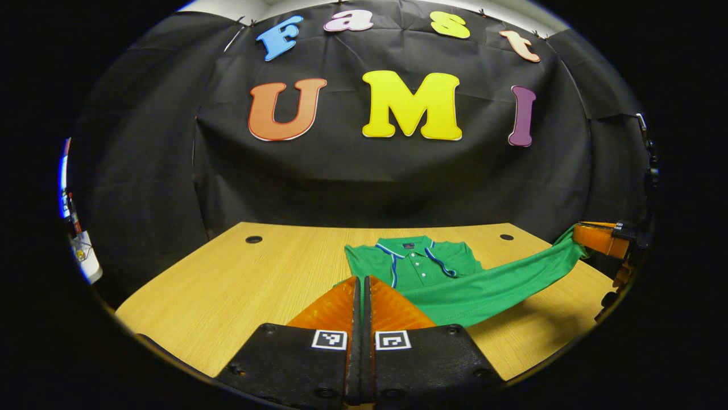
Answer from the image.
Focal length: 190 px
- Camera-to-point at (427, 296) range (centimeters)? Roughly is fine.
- 23 centimetres
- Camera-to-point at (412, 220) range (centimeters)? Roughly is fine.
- 67 centimetres
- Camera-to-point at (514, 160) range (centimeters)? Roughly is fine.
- 59 centimetres
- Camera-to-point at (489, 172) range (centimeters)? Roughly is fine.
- 62 centimetres
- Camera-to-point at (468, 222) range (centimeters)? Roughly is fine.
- 67 centimetres
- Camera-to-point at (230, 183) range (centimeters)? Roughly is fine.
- 62 centimetres
